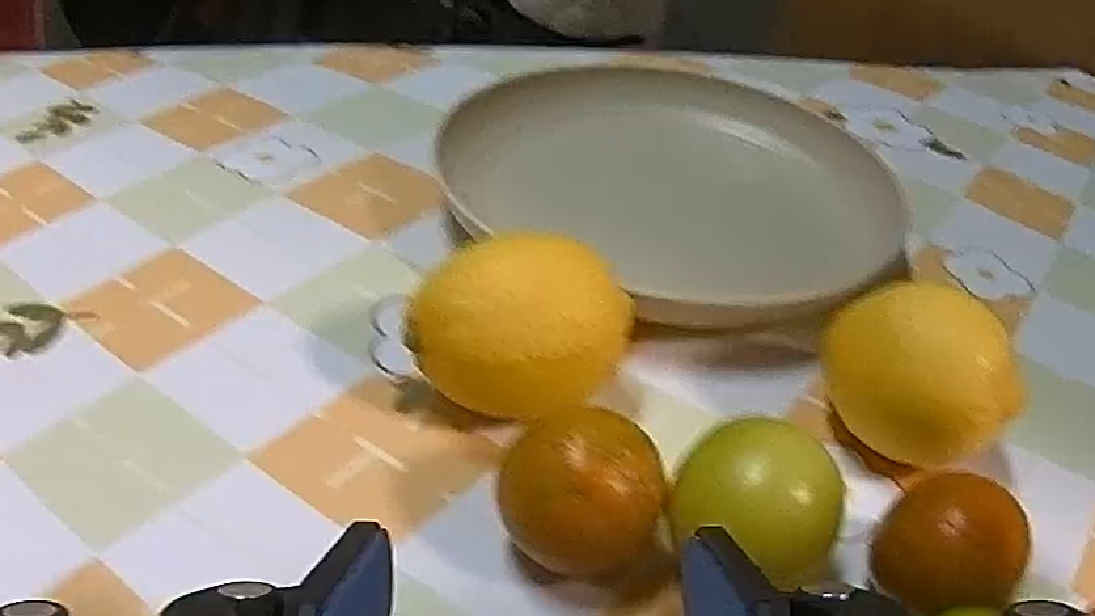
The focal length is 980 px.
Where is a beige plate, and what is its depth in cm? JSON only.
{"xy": [726, 201], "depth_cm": 41.6}
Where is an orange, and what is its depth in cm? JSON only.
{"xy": [580, 484], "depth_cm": 23.7}
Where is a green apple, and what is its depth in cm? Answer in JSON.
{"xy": [755, 479], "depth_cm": 23.5}
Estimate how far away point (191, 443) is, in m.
0.28
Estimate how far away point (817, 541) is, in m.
0.24
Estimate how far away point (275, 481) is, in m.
0.28
